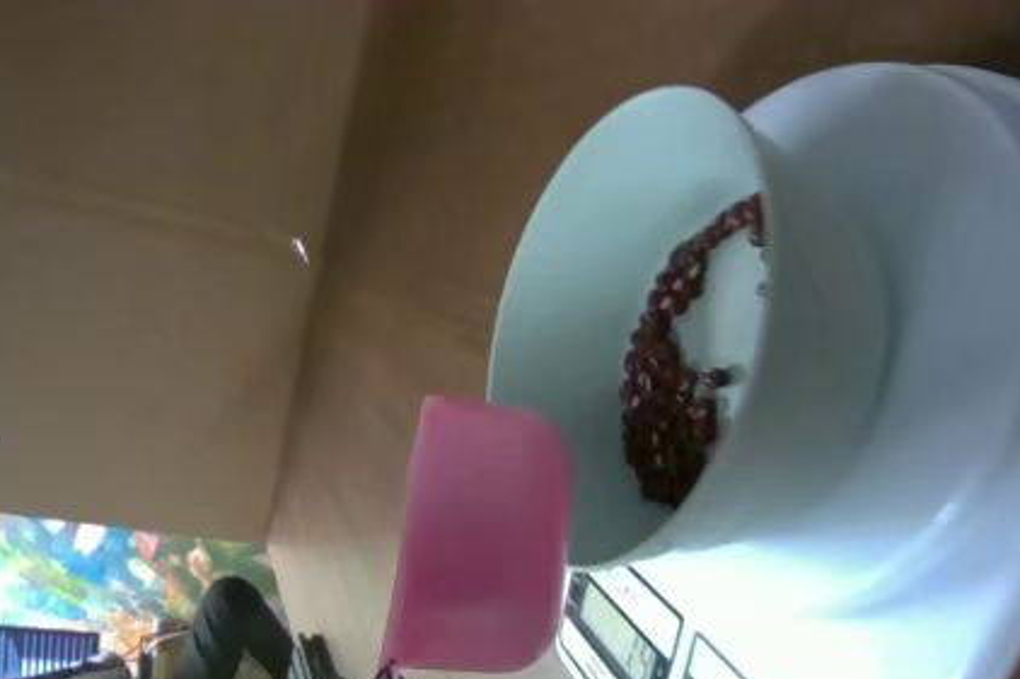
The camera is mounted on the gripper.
Ignoring the half of the frame that the part of the scale bowl @ (673, 158) is in, which half remains to look at, left or right?
Answer:
left
Stitching this image onto the right end of a panorama, would the scale bowl @ (673, 158) sit nearer the stitch line than the far edge?
Answer:
no
